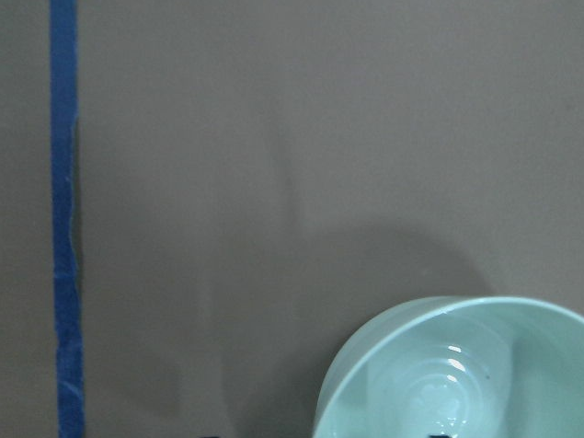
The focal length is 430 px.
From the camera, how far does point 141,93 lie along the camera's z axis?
16.1cm

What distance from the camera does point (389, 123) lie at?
171mm

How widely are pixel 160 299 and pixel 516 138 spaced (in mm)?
158

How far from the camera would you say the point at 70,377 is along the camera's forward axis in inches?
6.50

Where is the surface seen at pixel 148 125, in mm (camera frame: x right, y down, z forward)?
(-54, -35, 163)

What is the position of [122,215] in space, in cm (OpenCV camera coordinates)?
(-6.5, -0.1, 16.4)

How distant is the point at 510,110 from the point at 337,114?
0.072 meters

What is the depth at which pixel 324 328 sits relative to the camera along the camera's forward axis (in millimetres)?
174

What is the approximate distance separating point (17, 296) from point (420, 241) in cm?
15.9

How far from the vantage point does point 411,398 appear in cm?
17.4

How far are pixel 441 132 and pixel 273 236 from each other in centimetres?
8.0

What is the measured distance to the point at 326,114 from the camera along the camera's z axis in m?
0.169

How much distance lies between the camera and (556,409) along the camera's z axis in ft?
0.545

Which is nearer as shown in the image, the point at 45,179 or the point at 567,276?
the point at 45,179

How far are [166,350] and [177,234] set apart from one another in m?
0.046

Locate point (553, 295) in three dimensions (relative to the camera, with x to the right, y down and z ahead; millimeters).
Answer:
(113, 33, 183)

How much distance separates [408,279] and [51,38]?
0.166 meters

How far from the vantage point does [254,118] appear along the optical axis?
16.6cm

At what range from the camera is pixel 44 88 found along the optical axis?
0.158 metres
